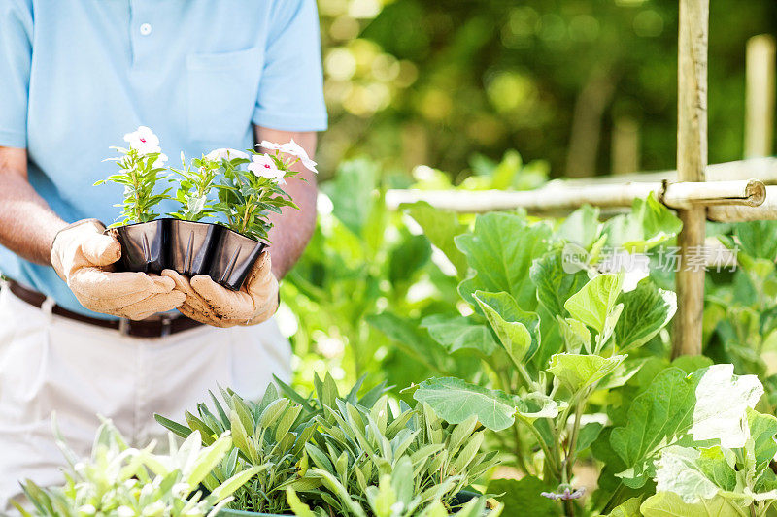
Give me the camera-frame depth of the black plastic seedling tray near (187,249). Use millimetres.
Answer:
1264
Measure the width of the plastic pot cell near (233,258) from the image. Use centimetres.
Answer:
4.9
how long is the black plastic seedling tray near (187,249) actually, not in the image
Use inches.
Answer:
7.0
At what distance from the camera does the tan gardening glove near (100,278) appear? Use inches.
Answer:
48.7
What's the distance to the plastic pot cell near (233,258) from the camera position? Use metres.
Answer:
1.269
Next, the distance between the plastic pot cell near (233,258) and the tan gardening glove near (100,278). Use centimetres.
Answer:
15.3
